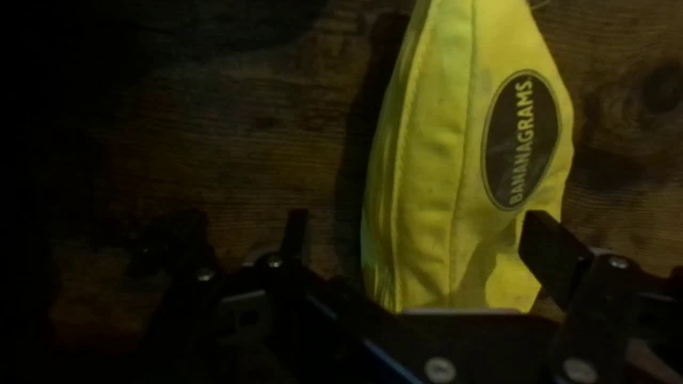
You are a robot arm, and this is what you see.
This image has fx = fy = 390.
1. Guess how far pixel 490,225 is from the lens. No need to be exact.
16 cm
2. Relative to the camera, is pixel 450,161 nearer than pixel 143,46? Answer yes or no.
yes
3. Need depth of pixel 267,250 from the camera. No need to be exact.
19 cm
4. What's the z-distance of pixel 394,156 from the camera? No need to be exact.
15 cm
